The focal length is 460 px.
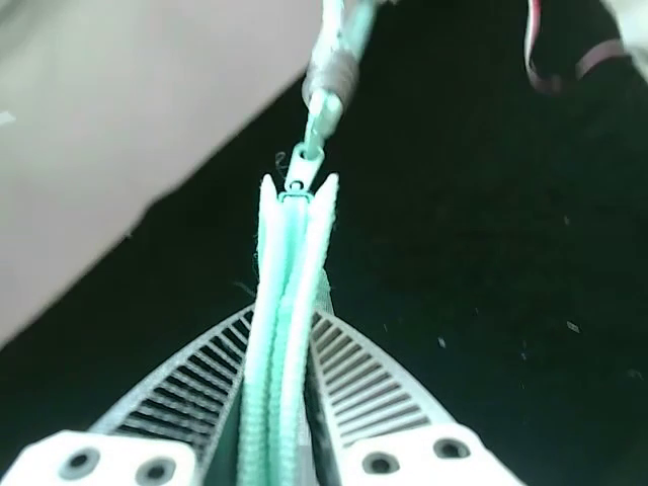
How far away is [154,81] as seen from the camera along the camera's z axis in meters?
0.521

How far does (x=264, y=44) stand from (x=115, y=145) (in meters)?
0.214

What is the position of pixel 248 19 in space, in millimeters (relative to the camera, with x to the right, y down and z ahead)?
(-86, -253, 522)

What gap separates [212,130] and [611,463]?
1.711 feet

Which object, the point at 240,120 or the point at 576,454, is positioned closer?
the point at 576,454

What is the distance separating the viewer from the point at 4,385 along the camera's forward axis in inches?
22.97

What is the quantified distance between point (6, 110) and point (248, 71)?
10.37 inches

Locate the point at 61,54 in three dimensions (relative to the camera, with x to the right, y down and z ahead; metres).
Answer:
(-0.270, -0.193, 0.471)

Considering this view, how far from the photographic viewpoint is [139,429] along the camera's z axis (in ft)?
0.282

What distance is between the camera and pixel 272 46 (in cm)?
55.5

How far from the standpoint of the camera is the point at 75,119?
0.509m

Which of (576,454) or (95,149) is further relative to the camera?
(95,149)

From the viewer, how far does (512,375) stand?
0.323 metres

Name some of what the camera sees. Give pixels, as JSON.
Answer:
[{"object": "zip slider", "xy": [301, 163]}]

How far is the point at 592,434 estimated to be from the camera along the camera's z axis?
0.284 m

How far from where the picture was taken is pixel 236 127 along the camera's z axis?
1.963ft

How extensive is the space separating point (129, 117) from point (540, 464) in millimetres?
520
